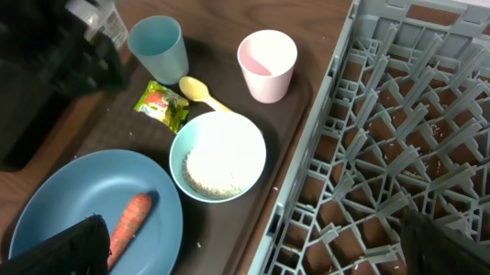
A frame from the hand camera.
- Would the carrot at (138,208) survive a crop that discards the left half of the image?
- No
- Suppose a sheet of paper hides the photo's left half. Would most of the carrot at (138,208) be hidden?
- Yes
